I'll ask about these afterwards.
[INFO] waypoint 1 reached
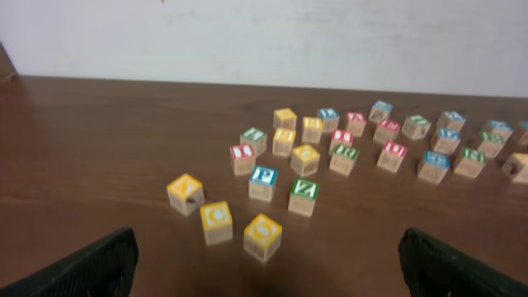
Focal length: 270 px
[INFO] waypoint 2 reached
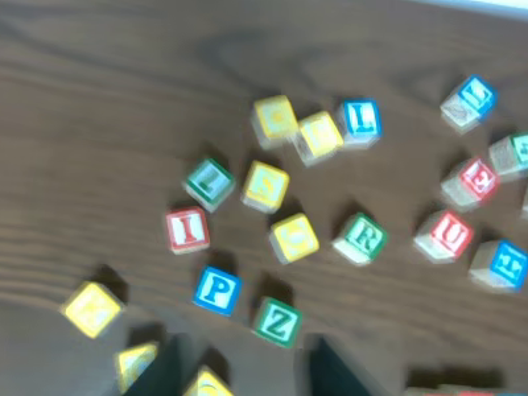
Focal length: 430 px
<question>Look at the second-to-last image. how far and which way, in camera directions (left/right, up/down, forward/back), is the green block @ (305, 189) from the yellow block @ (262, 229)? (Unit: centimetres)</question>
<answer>5.0 cm right, then 3.4 cm up, then 4.6 cm forward.</answer>
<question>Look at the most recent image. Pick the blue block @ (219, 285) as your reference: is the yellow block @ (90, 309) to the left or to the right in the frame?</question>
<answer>Left.</answer>
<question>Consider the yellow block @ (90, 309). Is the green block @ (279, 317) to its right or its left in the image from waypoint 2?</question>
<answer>Right.</answer>
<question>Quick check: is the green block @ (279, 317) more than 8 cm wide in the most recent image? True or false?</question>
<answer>False.</answer>
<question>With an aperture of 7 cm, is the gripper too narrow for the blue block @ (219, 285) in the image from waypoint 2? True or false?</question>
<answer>False.</answer>
